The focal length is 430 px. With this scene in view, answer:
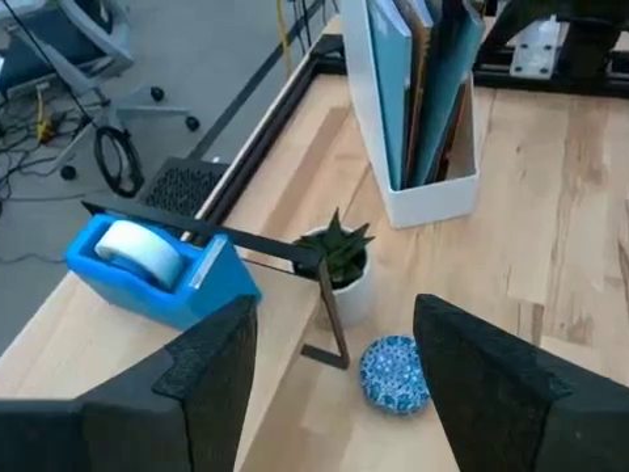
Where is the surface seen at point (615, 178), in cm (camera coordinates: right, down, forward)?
(33.1, -6.3, 47.4)

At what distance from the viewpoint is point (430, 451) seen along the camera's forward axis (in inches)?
13.51

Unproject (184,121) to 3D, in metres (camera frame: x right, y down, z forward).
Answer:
(-0.656, -0.576, 2.113)

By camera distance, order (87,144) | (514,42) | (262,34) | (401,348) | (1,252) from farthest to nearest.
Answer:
(262,34) → (87,144) → (1,252) → (514,42) → (401,348)

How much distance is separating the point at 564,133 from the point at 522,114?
5.7 cm

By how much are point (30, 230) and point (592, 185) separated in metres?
2.056

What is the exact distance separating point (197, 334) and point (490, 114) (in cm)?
57.9

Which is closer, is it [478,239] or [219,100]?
[478,239]

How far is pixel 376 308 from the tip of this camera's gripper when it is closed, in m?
0.326

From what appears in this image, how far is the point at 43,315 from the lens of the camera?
0.301 metres

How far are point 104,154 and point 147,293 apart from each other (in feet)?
5.656

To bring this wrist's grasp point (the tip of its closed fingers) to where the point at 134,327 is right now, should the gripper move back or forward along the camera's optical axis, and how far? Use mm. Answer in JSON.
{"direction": "forward", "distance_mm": 175}

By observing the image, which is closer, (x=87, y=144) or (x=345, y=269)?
(x=345, y=269)

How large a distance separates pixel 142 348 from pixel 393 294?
0.823 feet

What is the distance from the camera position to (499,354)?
0.073 metres

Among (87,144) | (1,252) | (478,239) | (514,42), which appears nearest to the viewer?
(478,239)

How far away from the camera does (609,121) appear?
526mm

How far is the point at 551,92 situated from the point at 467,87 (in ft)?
0.829

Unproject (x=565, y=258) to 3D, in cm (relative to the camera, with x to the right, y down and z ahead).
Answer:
(24.9, 2.3, 42.6)

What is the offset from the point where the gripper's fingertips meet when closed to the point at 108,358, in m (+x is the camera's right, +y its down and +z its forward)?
(-0.142, 0.060, 0.163)

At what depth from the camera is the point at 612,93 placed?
546 mm

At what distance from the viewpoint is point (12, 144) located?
224.9 centimetres

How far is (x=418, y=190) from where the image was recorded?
433 millimetres

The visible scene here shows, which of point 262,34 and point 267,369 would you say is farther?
point 262,34

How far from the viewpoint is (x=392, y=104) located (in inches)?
14.82

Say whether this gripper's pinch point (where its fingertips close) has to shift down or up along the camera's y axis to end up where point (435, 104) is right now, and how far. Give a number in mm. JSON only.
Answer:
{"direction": "up", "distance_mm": 133}

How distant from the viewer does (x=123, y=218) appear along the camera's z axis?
0.282 metres
